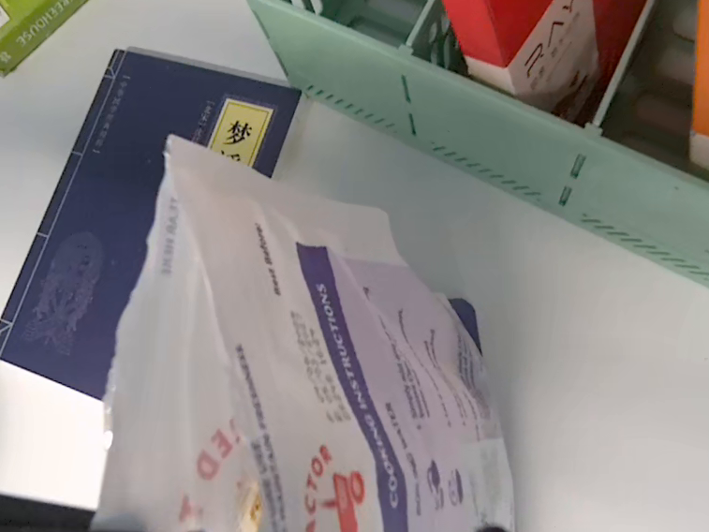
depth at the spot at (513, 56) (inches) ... 9.4
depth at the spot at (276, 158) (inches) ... 13.9
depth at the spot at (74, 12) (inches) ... 15.9
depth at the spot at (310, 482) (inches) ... 5.0
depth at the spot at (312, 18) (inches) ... 10.7
